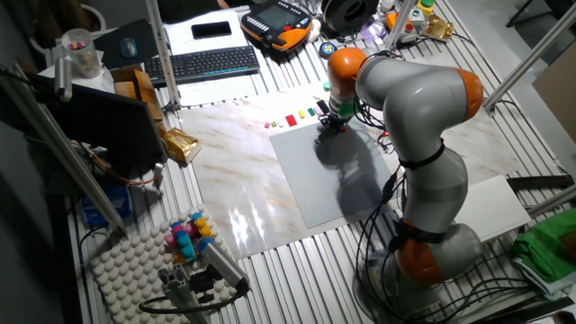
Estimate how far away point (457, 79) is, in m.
0.83
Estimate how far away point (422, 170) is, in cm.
88.7
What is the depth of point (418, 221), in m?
0.93
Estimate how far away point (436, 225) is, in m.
0.92
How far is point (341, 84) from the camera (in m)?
1.19
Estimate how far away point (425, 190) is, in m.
0.91
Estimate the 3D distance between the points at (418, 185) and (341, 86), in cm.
42.1
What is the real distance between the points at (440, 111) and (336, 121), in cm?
66.3
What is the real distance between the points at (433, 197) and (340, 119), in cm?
58.8
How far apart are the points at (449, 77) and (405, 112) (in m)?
0.12
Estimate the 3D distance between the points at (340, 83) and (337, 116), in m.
0.24
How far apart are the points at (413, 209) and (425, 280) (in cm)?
17.0
